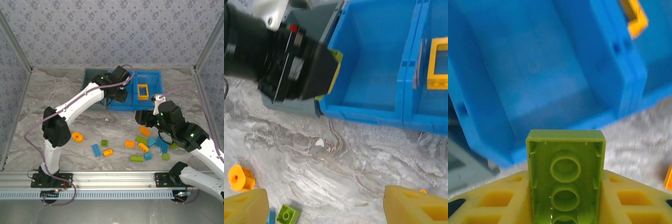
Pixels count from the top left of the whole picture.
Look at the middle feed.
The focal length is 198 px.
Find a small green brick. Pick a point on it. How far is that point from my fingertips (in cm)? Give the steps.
Where the fingertips would meet: at (325, 196), depth ~ 9.3 cm
Small green brick: at (288, 216), depth ~ 35.0 cm
Ahead = object depth - fingertip depth = 35.0 - 9.3 = 25.7 cm
Right of the fingertips ~ -6.3 cm
Down from the fingertips ~ 13.3 cm
Straight-line distance = sqrt(ahead**2 + right**2 + down**2) = sqrt(25.7**2 + (-6.3)**2 + 13.3**2) = 29.6 cm
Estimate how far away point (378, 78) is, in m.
0.428
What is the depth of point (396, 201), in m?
0.078
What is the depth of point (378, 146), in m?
0.364
